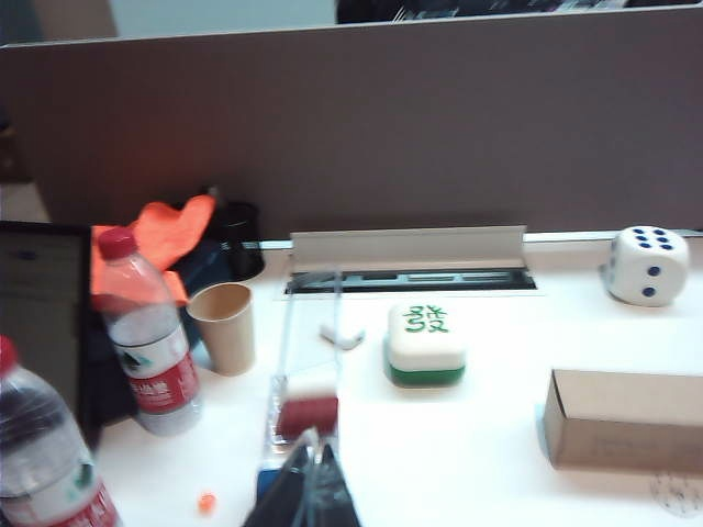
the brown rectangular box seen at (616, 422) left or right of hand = right
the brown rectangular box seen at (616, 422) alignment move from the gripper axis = 8.9 in to the right, 9.7 in down
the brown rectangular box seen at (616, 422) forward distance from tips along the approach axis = 9.8 in
